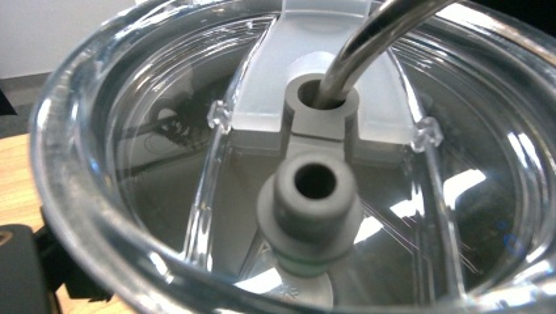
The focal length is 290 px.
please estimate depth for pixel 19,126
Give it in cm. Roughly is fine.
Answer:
Approx. 128 cm
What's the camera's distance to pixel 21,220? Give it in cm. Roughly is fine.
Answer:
Approx. 30 cm
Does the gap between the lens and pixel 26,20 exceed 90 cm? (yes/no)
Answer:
Yes
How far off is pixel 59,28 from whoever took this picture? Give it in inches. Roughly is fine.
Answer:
Approx. 54 in
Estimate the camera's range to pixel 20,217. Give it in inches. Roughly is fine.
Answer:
Approx. 12 in
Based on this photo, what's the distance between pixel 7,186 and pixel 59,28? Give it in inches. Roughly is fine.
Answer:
Approx. 57 in
